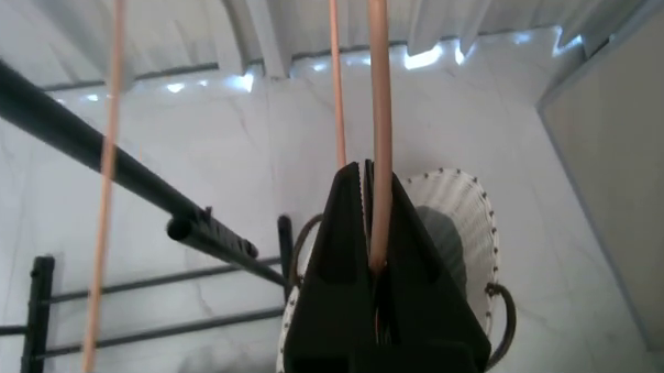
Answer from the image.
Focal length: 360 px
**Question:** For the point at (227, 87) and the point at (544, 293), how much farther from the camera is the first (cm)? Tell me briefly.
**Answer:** by 23.5 centimeters

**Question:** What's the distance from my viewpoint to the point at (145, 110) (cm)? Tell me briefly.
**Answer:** It's 121.9 centimeters away.

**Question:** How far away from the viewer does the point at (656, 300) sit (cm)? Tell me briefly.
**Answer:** Maybe 91.0 centimeters.

